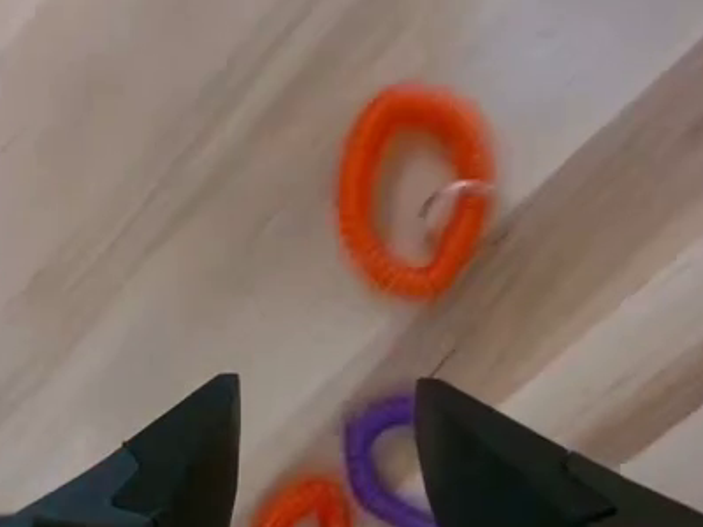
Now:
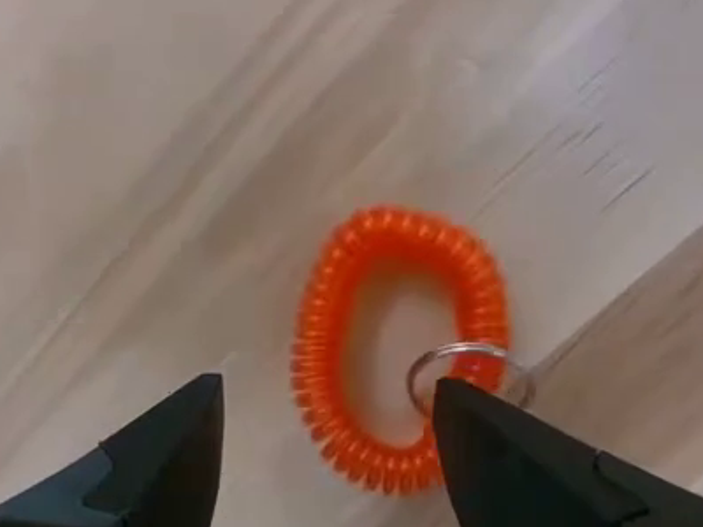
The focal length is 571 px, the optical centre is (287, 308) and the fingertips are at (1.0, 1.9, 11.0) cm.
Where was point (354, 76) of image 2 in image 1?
out of view
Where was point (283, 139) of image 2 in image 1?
[321, 45]
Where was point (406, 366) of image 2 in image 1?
[420, 204]
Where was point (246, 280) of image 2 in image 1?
[296, 150]
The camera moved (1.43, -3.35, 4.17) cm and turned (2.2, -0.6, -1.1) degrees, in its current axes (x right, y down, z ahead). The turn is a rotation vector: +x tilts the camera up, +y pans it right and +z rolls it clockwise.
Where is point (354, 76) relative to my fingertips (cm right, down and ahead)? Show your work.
In image 1: out of view, so can't triangulate
Depth: about 11.2 cm
Right of the camera = (x - centre x) * depth / focal length = (354 - 287) * 11.2 / 571 = 1.3 cm
Down from the camera = (y - centre y) * depth / focal length = (76 - 308) * 11.2 / 571 = -4.6 cm
Offset = (right, down, depth) - fingertips = (1.3, -4.6, 11.2) - (1.0, 1.9, 11.0) = (0.3, -6.5, 0.2) cm
Between the fingers? no
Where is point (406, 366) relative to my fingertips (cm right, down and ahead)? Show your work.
In image 1: (420, 204)
Lens distortion: small
Corrected for the turn = (420, 204) rotated by (-2.2, 0.6, 1.1) degrees = (427, 229)
Disparity in y = 229 - 366 = -137 px
Pixels from centre = 229 - 308 = -79 px
Depth = (focal length * move down - pixels from centre * move ahead) / disparity = (571 * (-3.35) - (-79) * 4.17) / (-137) = (-1912.85 - (-329.43)) / (-137) = -1583.42 / (-137) = 11.6 cm
Right of the camera = (x - centre x) * depth / focal length = (406 - 287) * 11.6 / 571 = 2.4 cm
Down from the camera = (y - centre y) * depth / focal length = (366 - 308) * 11.6 / 571 = 1.2 cm
Offset = (right, down, depth) - fingertips = (2.4, 1.2, 11.6) - (1.0, 1.9, 11.0) = (1.4, -0.7, 0.6) cm
Between the fingers? maybe
